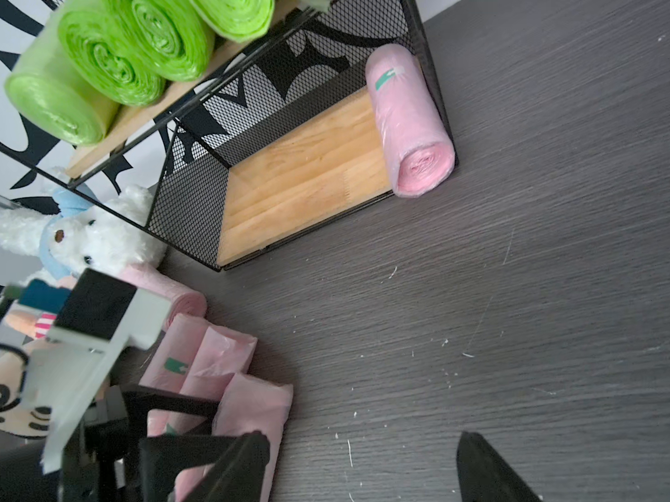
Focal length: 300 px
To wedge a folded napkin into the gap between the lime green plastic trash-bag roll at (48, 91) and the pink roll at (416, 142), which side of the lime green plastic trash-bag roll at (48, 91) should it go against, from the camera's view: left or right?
right

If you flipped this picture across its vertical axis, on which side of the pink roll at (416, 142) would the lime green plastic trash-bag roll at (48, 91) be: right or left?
right

